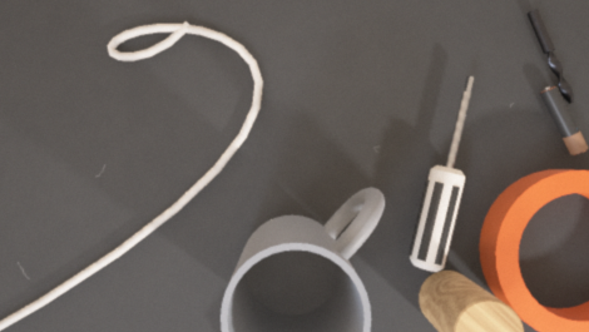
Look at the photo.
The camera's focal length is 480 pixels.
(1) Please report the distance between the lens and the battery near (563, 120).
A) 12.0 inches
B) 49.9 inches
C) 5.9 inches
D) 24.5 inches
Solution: A)
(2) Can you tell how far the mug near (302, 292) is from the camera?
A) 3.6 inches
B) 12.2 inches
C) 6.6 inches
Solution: B)
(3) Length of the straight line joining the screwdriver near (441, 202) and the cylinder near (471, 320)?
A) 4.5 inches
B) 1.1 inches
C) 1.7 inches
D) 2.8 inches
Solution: D)
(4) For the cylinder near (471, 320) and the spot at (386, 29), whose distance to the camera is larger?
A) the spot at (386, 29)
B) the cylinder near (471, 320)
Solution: A)
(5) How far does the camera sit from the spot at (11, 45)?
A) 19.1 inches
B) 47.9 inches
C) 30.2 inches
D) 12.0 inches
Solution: D)
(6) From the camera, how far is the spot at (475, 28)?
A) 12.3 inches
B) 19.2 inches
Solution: A)
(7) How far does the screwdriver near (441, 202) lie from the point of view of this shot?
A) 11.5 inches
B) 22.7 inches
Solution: A)
